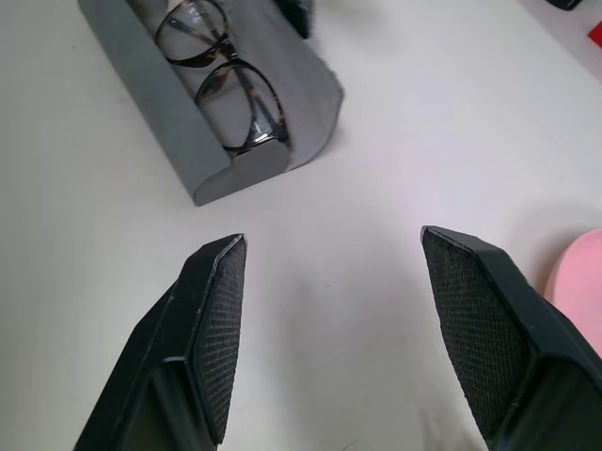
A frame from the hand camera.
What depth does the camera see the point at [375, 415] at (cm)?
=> The point at [375, 415] sits about 16.7 cm away.
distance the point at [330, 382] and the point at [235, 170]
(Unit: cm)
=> approx 11.2 cm
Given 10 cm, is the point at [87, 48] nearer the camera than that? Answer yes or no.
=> no
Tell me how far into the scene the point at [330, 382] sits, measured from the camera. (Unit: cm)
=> That's 16.7 cm.
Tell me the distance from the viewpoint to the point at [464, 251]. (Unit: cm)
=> Its depth is about 7.9 cm.
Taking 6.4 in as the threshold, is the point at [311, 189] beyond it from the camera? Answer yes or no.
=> yes
